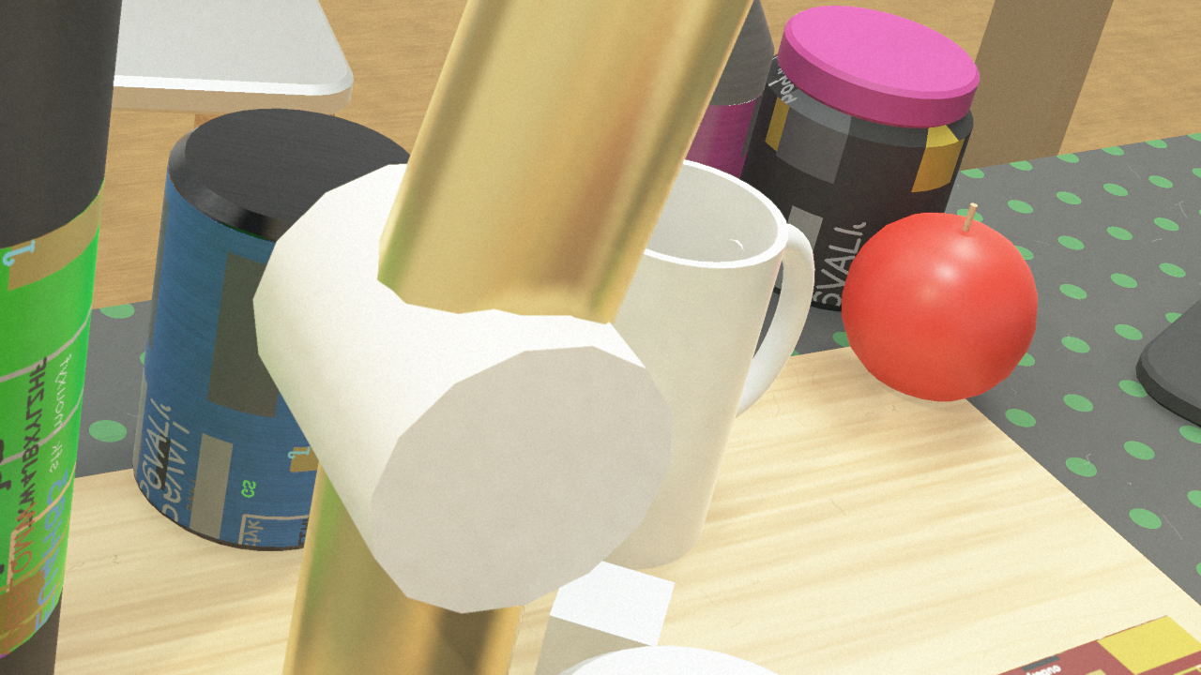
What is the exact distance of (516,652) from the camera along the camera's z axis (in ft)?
1.988

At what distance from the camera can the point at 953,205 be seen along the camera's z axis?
0.916 m

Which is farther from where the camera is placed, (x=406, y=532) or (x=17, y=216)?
(x=17, y=216)

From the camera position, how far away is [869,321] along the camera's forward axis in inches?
29.32

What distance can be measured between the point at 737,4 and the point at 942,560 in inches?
13.25

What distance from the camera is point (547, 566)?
43.3 centimetres

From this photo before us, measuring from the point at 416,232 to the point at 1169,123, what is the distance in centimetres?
294.6

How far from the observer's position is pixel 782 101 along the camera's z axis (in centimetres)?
78.4

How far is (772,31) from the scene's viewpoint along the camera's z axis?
3.181 m

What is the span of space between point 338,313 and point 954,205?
0.536 meters

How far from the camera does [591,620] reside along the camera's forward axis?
577 mm

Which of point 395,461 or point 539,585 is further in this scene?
point 539,585

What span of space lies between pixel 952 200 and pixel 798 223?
0.149 m

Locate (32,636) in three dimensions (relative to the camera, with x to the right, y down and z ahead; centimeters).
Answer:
(-13.6, 7.1, 51.2)

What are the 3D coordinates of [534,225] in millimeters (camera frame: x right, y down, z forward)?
(-12, -21, 399)

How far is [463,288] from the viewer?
40.6 centimetres

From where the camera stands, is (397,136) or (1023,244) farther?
(397,136)
